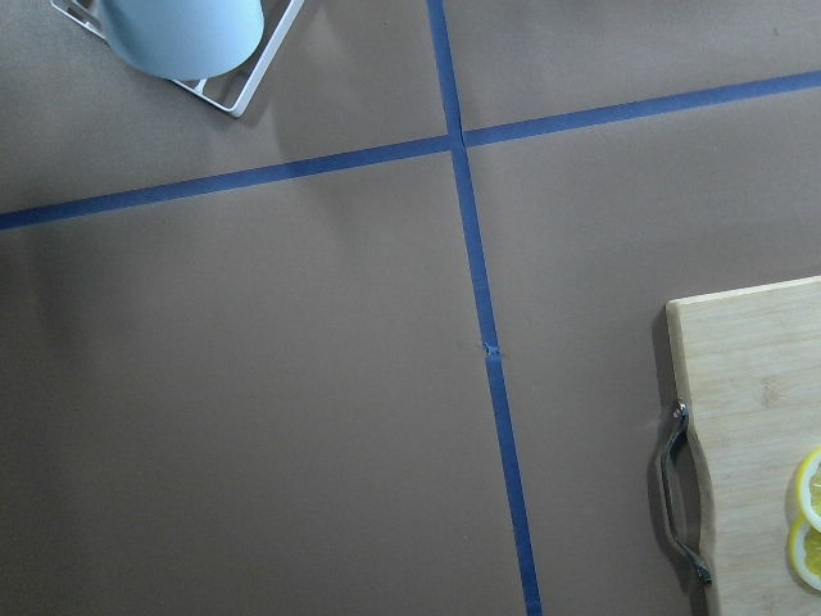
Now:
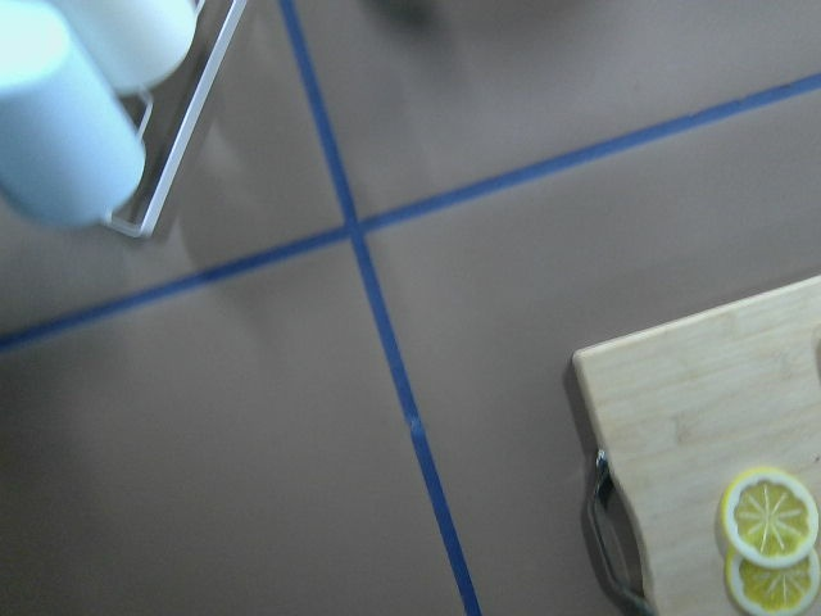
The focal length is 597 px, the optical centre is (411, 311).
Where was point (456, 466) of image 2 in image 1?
[528, 400]
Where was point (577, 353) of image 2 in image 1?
[674, 301]
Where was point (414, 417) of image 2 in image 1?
[493, 344]
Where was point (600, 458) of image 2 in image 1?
[680, 411]
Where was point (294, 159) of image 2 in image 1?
[404, 56]
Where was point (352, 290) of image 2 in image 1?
[446, 204]
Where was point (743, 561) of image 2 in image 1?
[810, 531]
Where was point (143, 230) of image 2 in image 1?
[233, 111]
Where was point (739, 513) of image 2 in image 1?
[814, 484]
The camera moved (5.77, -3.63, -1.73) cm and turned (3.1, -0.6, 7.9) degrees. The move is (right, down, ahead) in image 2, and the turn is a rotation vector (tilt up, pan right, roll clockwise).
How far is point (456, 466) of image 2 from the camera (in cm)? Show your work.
In image 1: (528, 400)
Lens distortion: small
Corrected for the turn = (528, 400) rotated by (-3.1, 0.6, -7.9) degrees = (549, 416)
Shift in x = 549 - 456 = 93 px
Pixels from centre = 549 - 411 = 138 px
Depth = (focal length * move right - pixels from centre * move ahead) / shift = (597 * 5.77 - 138 * (-1.73)) / 93 = (3444.69 - (-238.74)) / 93 = 3683.43 / 93 = 39.6 cm
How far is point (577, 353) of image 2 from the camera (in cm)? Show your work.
In image 1: (674, 301)
Lens distortion: small
Corrected for the turn = (674, 301) rotated by (-3.1, 0.6, -7.9) degrees = (680, 297)
Shift in x = 680 - 577 = 103 px
Pixels from centre = 680 - 411 = 269 px
Depth = (focal length * move right - pixels from centre * move ahead) / shift = (597 * 5.77 - 269 * (-1.73)) / 103 = (3444.69 - (-465.37)) / 103 = 3910.06 / 103 = 38.0 cm
